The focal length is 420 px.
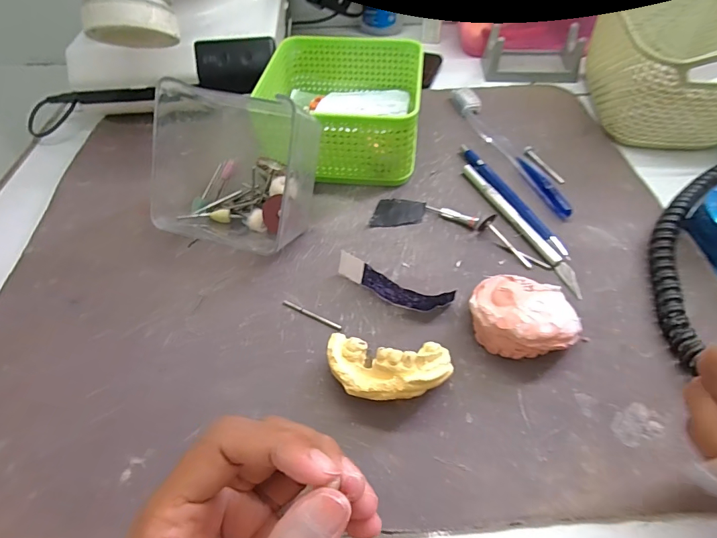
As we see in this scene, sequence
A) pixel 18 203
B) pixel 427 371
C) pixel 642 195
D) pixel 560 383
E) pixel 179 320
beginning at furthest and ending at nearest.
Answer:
pixel 18 203, pixel 642 195, pixel 179 320, pixel 560 383, pixel 427 371

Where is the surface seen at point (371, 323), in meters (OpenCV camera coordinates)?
(0.009, 0.035, 0.265)

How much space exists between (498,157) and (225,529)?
0.333 meters

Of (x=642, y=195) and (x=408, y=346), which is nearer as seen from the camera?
(x=408, y=346)

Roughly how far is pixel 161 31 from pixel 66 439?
26.9 centimetres

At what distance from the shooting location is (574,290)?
275mm

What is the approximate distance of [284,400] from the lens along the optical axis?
9.25 inches

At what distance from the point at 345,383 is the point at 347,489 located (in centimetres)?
7.8

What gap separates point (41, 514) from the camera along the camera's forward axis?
0.202m

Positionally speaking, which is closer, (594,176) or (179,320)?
(179,320)

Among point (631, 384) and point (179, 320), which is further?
point (179, 320)

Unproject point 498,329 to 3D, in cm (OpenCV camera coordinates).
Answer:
(7.9, 3.4, 23.3)

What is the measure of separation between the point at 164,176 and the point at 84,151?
16.0cm

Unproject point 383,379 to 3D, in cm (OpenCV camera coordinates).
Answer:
(1.3, 5.8, 21.8)

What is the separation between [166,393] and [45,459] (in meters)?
0.064

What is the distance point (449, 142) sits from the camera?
15.05 inches

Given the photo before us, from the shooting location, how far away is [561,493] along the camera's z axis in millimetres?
203

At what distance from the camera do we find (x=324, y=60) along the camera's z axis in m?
0.395

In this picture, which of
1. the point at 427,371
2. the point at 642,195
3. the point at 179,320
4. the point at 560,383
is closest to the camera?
the point at 427,371

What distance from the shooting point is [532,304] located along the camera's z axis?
0.782 ft

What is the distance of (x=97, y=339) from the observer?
0.261 metres

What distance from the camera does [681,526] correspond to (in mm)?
198

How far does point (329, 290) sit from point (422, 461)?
0.121 m
